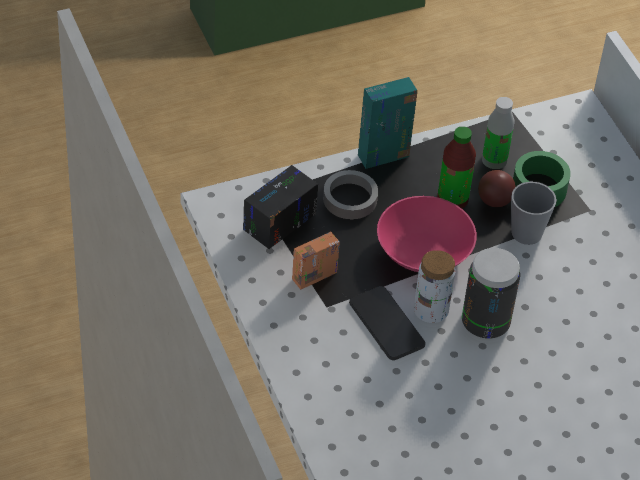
The camera is separated from the cup near <531, 211> by eleven feet.
Relative to the camera, the bottle near <457, 168> sits at a depth of eleven feet.
Looking at the surface at <492, 89> and the bowl near <425, 230>, what sits nearer the lens is the bowl near <425, 230>.
In camera coordinates, the surface at <506, 189> has a depth of eleven feet.
The z-distance from the camera to the surface at <508, 282> is ten feet.
Between the cup near <531, 211> and the surface at <492, 89>, the distance is five feet.
In camera coordinates, the surface at <465, 229> has a depth of eleven feet.
